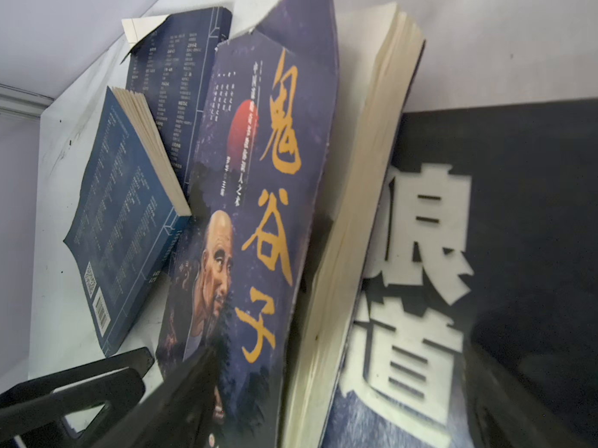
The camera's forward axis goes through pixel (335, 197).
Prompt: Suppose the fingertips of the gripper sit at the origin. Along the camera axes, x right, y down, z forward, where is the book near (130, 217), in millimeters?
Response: (-158, -34, 133)

